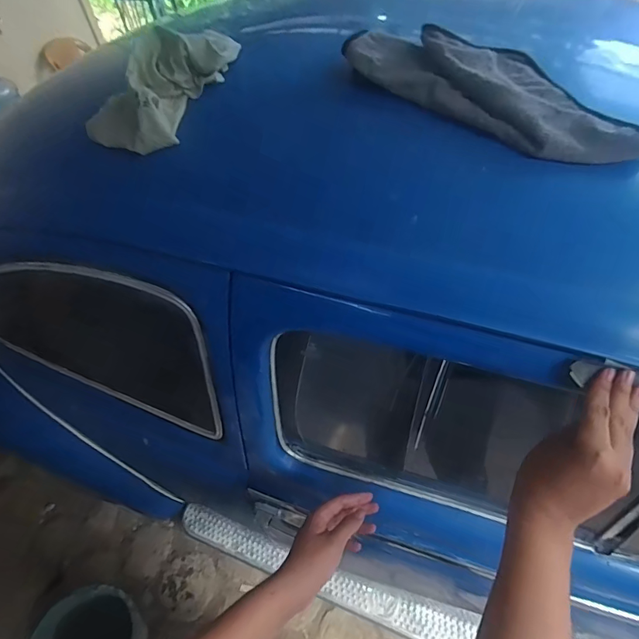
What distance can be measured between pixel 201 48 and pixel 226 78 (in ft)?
0.170

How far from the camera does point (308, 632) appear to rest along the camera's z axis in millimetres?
1244

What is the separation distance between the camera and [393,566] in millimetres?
1265

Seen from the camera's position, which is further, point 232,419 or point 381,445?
point 381,445

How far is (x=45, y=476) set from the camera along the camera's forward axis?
1574mm

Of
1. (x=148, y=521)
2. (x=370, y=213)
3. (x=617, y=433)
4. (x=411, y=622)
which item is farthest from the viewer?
(x=148, y=521)

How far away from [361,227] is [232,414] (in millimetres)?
384

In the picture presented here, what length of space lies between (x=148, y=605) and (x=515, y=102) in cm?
174.8

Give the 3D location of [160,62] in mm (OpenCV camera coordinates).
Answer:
(-206, -333, 524)

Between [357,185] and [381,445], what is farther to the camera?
[381,445]

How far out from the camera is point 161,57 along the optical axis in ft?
1.721

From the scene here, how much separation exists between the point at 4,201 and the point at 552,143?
0.923 metres

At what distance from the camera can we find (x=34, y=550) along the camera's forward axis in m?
1.494

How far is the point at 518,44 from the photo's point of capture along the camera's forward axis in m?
0.678

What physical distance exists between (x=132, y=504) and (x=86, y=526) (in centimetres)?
19.7

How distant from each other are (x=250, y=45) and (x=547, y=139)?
42.5 centimetres

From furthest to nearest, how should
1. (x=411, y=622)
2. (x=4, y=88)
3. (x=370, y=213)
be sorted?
(x=4, y=88)
(x=411, y=622)
(x=370, y=213)

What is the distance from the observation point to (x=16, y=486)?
156.1 cm

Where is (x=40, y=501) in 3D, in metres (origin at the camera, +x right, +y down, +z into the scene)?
(-1.077, 0.702, 1.558)

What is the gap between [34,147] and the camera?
785 mm

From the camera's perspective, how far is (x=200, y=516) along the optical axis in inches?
50.28

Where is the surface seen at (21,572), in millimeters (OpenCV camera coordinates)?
(-1084, 920, 1470)

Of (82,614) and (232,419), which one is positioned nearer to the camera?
(232,419)
